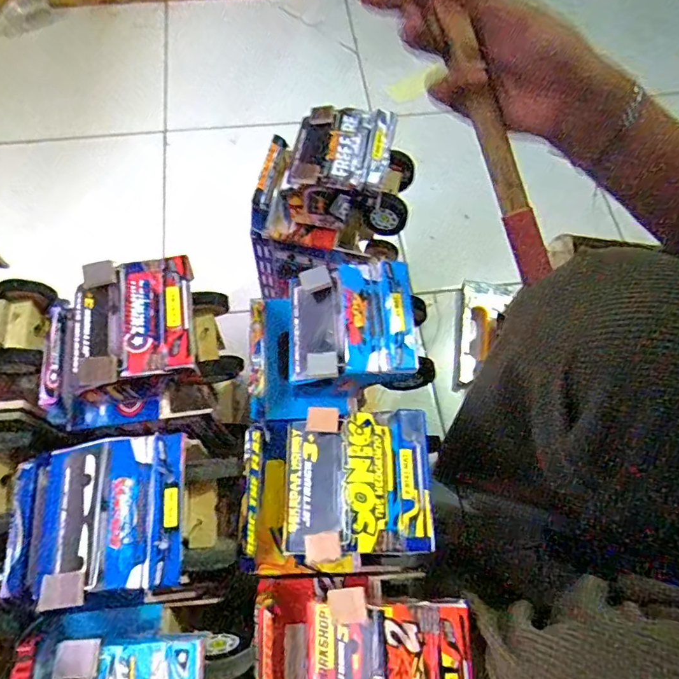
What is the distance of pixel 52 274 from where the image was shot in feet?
2.56

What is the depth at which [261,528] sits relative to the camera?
1.346ft

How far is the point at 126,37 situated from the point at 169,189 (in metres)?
0.43

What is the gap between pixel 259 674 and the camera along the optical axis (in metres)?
0.34

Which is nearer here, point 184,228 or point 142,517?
point 142,517

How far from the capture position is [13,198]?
79.9 centimetres

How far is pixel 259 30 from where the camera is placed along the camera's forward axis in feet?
3.44

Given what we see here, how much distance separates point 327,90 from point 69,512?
1029mm

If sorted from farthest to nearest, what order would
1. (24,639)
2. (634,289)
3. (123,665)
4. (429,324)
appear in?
(429,324) > (634,289) > (24,639) > (123,665)

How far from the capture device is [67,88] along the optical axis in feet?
3.52

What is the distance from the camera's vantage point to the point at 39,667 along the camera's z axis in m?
0.34

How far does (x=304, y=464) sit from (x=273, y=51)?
102.6 centimetres

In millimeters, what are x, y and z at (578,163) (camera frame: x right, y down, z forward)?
(178, -131, 360)

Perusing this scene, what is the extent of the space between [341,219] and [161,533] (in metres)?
0.34

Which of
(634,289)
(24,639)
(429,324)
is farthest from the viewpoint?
(429,324)

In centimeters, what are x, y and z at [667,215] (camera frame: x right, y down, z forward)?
(26.8, -10.1, 39.5)

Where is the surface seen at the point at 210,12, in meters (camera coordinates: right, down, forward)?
(-0.277, -0.700, 1.034)

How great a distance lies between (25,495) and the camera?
1.232 feet

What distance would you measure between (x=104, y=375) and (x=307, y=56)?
953 mm

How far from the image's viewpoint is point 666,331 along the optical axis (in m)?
0.48

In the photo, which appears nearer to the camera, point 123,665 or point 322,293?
point 123,665

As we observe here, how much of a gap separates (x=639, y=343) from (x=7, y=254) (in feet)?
2.94

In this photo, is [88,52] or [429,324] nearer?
[429,324]
